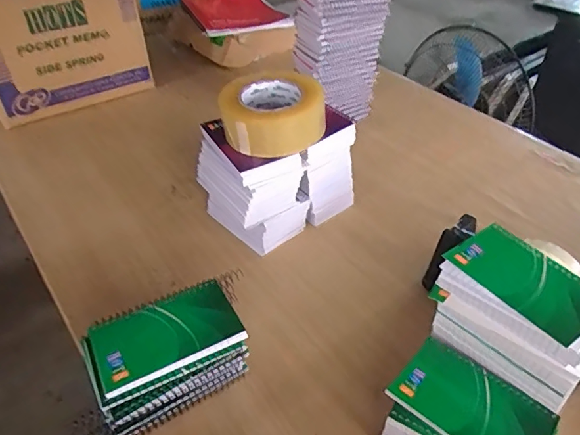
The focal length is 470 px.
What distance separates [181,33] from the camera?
1.310 m

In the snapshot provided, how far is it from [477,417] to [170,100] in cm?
100.0

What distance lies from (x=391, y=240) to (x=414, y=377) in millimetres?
281

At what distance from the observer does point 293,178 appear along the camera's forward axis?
0.623 meters

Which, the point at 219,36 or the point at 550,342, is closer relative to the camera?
the point at 550,342

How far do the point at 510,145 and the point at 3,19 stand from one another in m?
0.929

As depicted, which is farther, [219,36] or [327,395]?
[219,36]

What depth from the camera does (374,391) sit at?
0.502 m

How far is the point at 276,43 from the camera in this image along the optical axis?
1.216m

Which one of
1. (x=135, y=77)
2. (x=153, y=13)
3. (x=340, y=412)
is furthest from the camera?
(x=153, y=13)

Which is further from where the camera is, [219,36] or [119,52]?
[219,36]

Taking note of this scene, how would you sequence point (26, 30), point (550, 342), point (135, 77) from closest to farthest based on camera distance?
point (550, 342) < point (26, 30) < point (135, 77)

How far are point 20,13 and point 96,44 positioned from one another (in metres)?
0.184

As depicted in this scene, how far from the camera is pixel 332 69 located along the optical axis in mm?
863

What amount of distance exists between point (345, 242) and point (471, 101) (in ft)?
2.747

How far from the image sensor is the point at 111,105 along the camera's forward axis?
108.6 cm

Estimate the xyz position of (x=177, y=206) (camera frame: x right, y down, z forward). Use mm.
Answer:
(-171, -17, 739)

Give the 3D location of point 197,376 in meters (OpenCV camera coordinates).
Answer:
(-0.087, 0.151, 0.455)

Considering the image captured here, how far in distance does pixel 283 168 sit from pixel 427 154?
349mm

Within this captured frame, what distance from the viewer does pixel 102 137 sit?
1117mm

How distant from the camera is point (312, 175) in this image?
654 millimetres

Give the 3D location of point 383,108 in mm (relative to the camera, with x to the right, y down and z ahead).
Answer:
(199, -231, 990)

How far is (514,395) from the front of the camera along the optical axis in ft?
1.387
